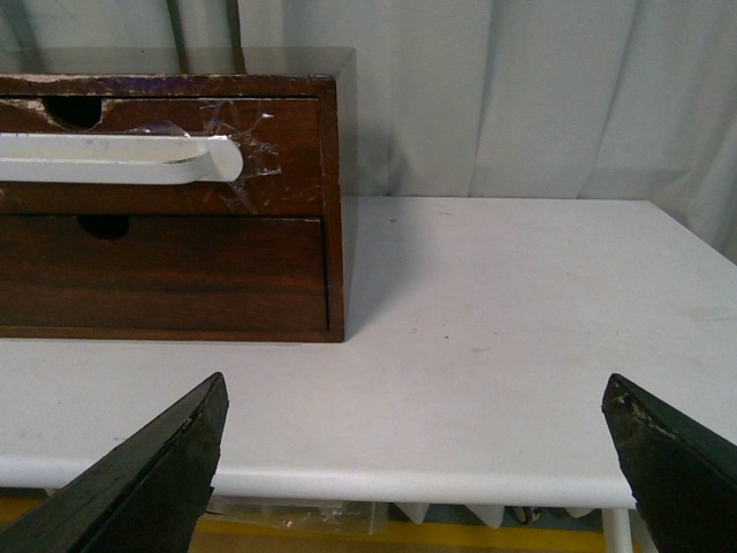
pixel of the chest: (276, 271)
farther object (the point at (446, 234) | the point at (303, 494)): The point at (446, 234)
